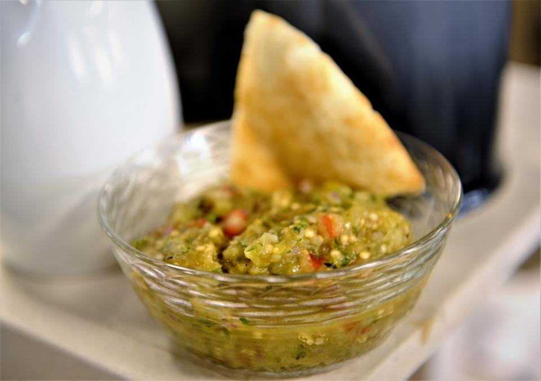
**Question:** For a 2 inches opening, is the glass bowl @ column 268, row 301 narrow enough? (Y/N)
**Answer:** N.

**Question:** From the image, estimate how long the bowl rim @ column 283, row 277 really is. I need it in inches. Leave out the unit.
**Answer:** 4.1

**Question:** To pick up the toasted pita wedge @ column 307, row 119, how wide is it across? I need it in inches. Leave out the unit.
**Answer:** 2.2

**Question:** how long is the thing, the green salsa @ column 277, row 251
I need it in inches. Leave out the unit.
**Answer:** 3.5

